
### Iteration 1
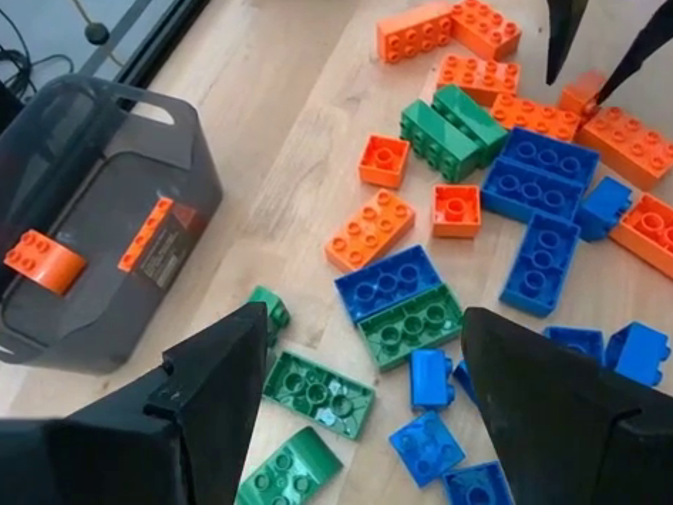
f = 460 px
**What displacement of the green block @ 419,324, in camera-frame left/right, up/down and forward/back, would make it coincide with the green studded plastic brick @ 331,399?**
left by 5.8 centimetres, down by 4.4 centimetres, back by 1.5 centimetres


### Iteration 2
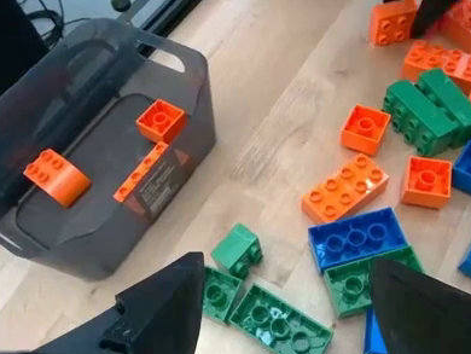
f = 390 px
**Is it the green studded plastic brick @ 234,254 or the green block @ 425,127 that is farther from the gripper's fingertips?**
the green block

